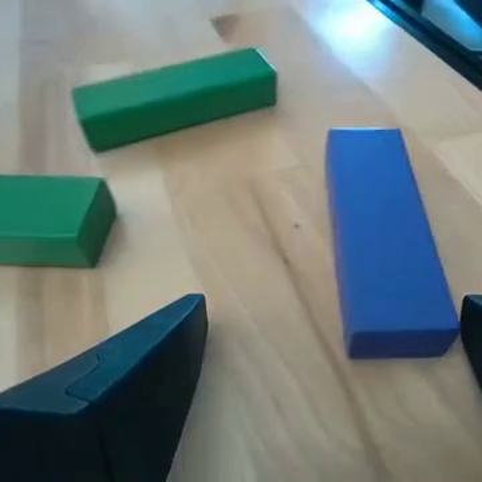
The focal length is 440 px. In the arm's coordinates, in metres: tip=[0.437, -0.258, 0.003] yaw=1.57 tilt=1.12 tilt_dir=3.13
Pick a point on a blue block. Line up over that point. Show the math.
Blue block: pixel (387, 241)
Going straight down, the gripper lands at: (332, 321)
Offset right in the picture ≈ 0.014 m
Offset up in the picture ≈ 0.018 m
Picture right, in the arm's axes = (cos(yaw), sin(yaw)) = (cos(1.57), sin(1.57)) = (0.001, 1.000)
Picture up, in the arm's axes = (-sin(yaw), cos(yaw)) = (-1.000, 0.001)
Move = offset right × picture right + offset up × picture up = 0.014 × (0.001, 1.000) + 0.018 × (-1.000, 0.001) = (-0.018, 0.014) m
Goal = tip + move = (0.437, -0.258) + (-0.018, 0.014) = (0.419, -0.244) m
Distance to move = √((-0.018)² + 0.014²) = 0.023 m
Already lined up (within 0.02 m)? 0.023 ≥ 0.02, so no
